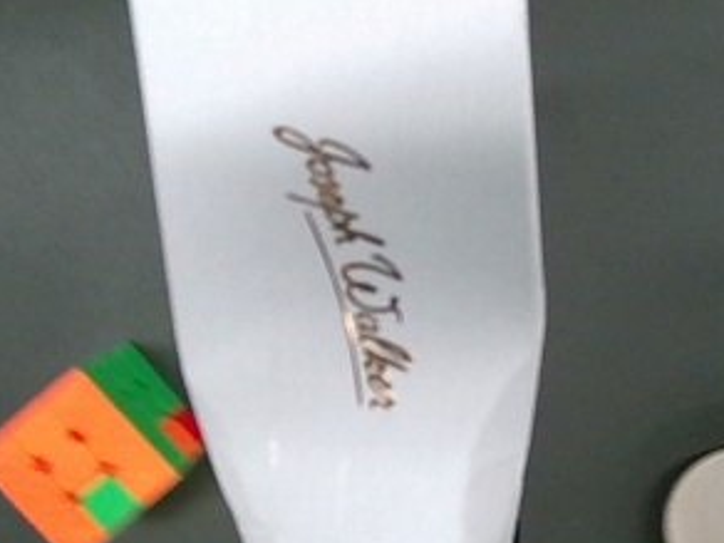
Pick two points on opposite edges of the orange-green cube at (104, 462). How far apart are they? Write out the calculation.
Real span ≈ 6.1 cm
Edges: (43, 389), (145, 511)
Span in the image = sqrt((145 - 43)^2 + (511 - 389)^2) = 159 px
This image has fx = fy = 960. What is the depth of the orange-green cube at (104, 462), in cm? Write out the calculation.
Depth = focal length * real span / span in the image = 960 * 6.1 / 159 = 36.8 cm
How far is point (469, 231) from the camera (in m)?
0.10
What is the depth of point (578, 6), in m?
0.41
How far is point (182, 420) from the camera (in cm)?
39.5
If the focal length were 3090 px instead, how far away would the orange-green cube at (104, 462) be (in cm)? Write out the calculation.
Depth = focal length * real span / span in the image = 3090 * 6.1 / 159 = 118.5 cm
